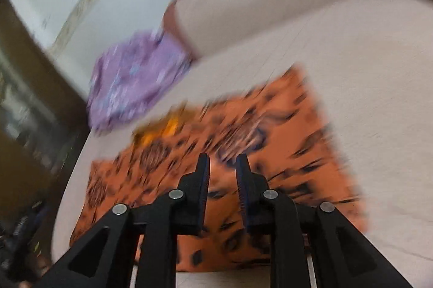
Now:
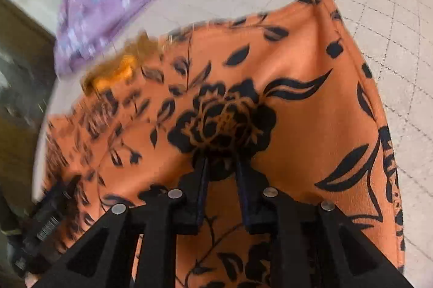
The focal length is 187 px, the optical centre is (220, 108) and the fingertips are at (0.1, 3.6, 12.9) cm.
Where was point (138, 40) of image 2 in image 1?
[182, 106]
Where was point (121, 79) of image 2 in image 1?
[168, 133]
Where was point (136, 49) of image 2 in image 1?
[180, 112]
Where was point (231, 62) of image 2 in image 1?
[244, 117]
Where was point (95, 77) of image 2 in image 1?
[144, 130]
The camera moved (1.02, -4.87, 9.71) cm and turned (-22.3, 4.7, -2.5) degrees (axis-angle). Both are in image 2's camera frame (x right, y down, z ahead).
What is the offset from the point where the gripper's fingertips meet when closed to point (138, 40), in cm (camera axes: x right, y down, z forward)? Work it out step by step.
Match in image 1: (182, 106)
Lens distortion: too large to triangulate
Estimated depth ≈ 23.6 cm
Right of the camera ≈ -11.7 cm
Down from the camera ≈ -9.8 cm
From the fingertips = (right, down, depth) − fingertips = (-11.7, -9.8, 23.6) − (0.1, 3.6, 12.9) = (-11.8, -13.4, 10.7) cm
If I closed now, would that point be between the fingertips? no
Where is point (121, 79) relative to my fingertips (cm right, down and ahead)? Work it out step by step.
Match in image 1: (168, 133)
Lens distortion: too large to triangulate
Estimated depth ≈ 21.9 cm
Right of the camera ≈ -12.9 cm
Down from the camera ≈ -3.8 cm
From the fingertips = (right, down, depth) − fingertips = (-12.9, -3.8, 21.9) − (0.1, 3.6, 12.9) = (-13.0, -7.4, 9.0) cm
If I closed now, would that point be between the fingertips? no
